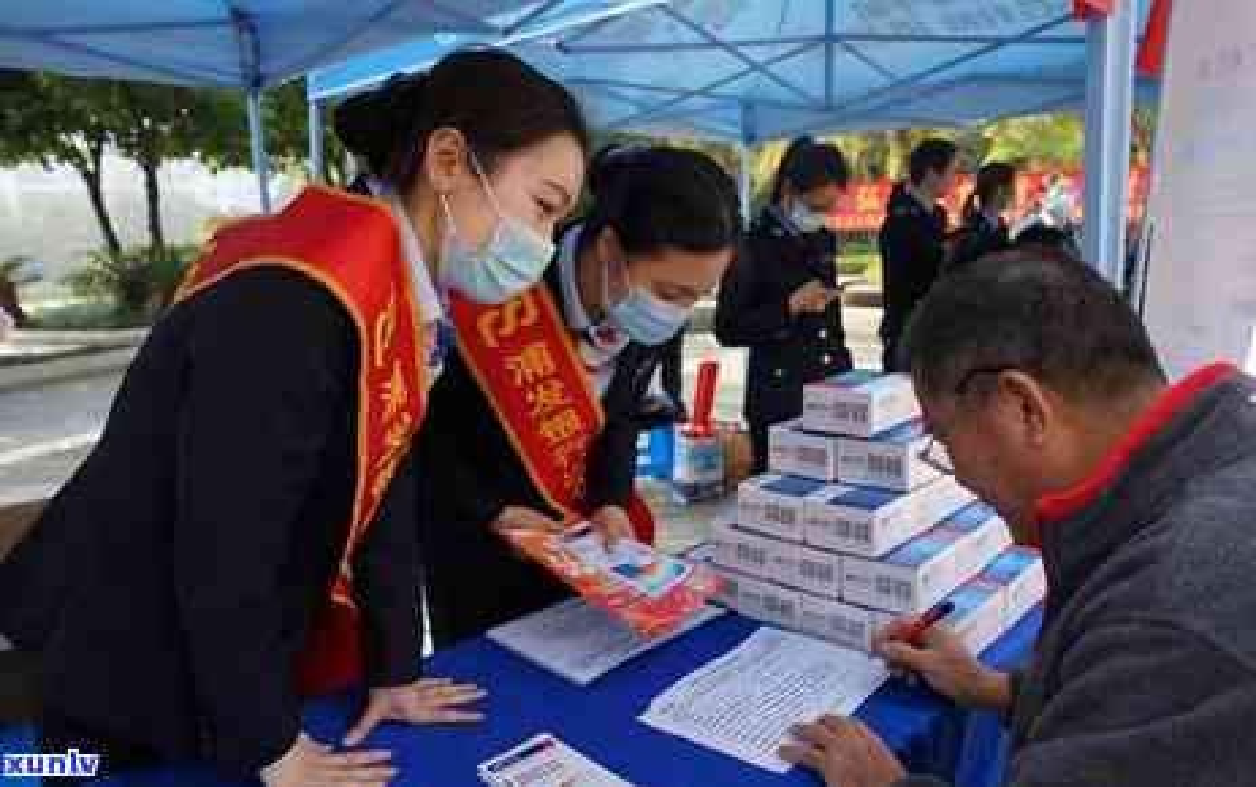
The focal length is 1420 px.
(1) From the camera, how far is the medicine box at pixel (801, 451)? Roughly is fine.
Solution: The camera depth at the medicine box at pixel (801, 451) is 6 ft.
(2) Which would measure longer end to end, the white box at pixel (877, 516) or the white paper at pixel (766, 696)?
Solution: Size-wise, of the white box at pixel (877, 516) and the white paper at pixel (766, 696), the bigger one is the white paper.
(3) what depth is the red sash at pixel (383, 367) at
Roughly is fine.
Solution: Relative to the camera, the red sash at pixel (383, 367) sits at a depth of 4 ft.
